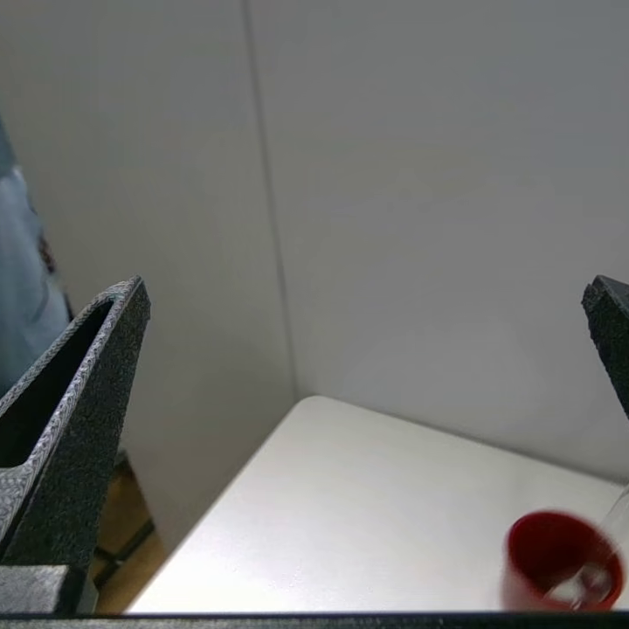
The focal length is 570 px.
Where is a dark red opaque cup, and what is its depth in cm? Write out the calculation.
Pixel: (554, 542)
Opposite edges: (507, 560), (622, 561)
Size in pixels = √((622 - 507)² + (561 - 560)²) = 115 px
Actual size ≈ 8.2 cm
Depth = focal length × actual size / size in pixels = 570 × 8.2 / 115 = 40.6 cm
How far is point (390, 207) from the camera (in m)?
0.546
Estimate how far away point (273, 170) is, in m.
0.588
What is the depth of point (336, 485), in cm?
60.1
